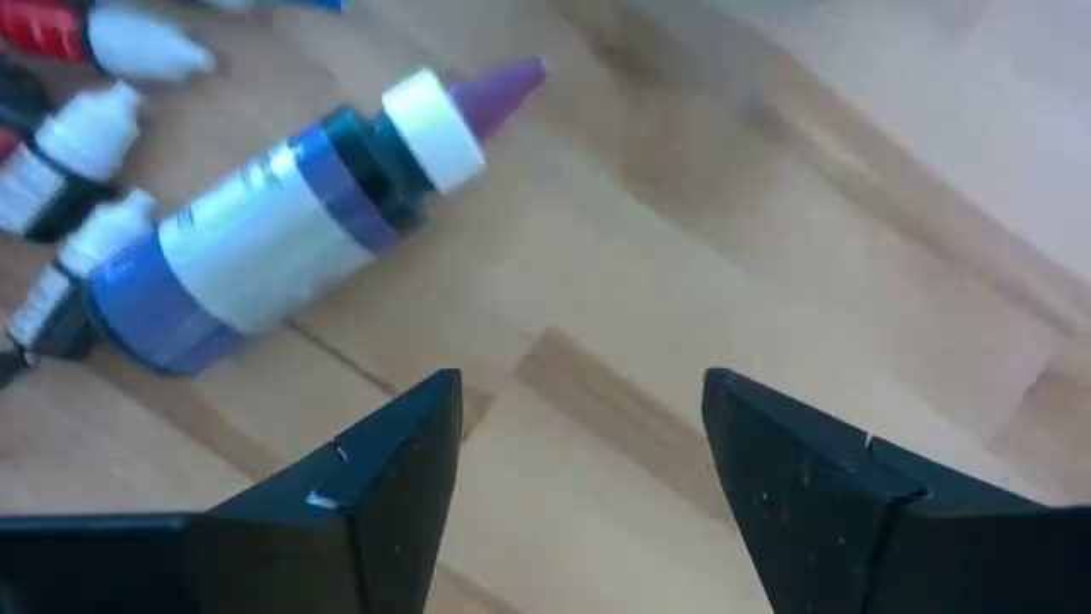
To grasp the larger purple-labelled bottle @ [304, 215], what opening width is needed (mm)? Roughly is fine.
approximately 34 mm
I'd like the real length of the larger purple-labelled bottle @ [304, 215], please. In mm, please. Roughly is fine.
approximately 132 mm
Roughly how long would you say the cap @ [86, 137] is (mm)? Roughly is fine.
approximately 26 mm
